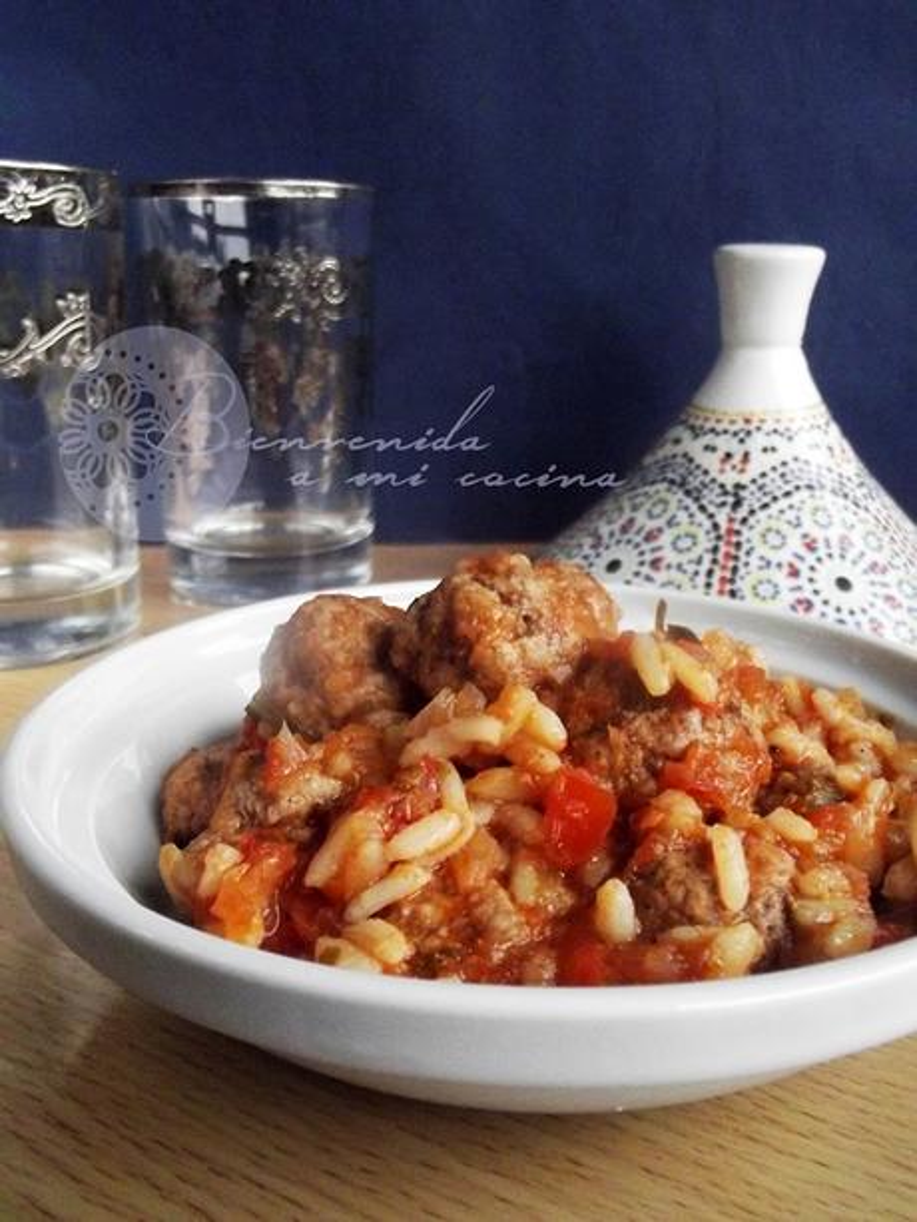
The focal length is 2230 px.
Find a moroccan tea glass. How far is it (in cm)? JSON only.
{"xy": [280, 367], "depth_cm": 51.1}
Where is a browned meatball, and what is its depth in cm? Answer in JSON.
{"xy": [503, 624], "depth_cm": 34.6}
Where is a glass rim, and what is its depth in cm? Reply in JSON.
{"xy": [248, 188], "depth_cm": 49.4}
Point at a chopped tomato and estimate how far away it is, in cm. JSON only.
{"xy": [720, 772], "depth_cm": 33.8}
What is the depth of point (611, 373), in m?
0.58
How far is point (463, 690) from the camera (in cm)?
34.4
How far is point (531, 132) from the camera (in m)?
0.56
